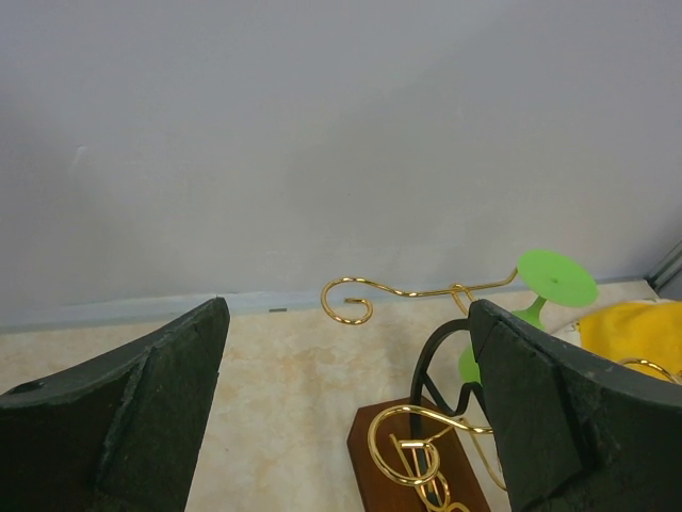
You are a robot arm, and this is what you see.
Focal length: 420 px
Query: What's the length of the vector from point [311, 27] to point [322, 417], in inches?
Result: I'd say 17.1 inches.
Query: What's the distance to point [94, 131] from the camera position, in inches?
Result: 15.9 inches or so.
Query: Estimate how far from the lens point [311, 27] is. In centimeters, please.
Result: About 37.3 centimeters.
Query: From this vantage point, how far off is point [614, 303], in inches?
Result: The camera is 29.0 inches from point [614, 303].
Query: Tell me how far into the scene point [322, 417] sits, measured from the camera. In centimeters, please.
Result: Around 52.0 centimeters.
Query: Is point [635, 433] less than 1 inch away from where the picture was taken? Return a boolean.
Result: false
